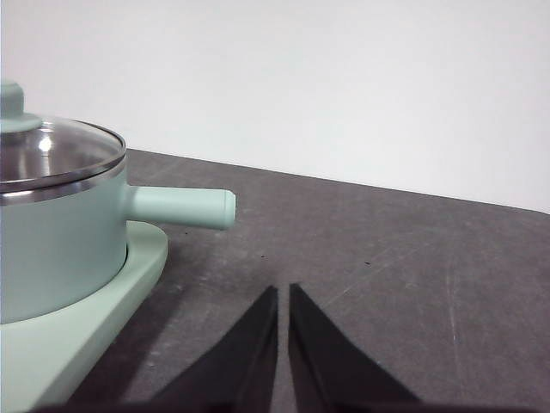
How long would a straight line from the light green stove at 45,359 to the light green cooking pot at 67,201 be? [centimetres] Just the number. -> 9.1
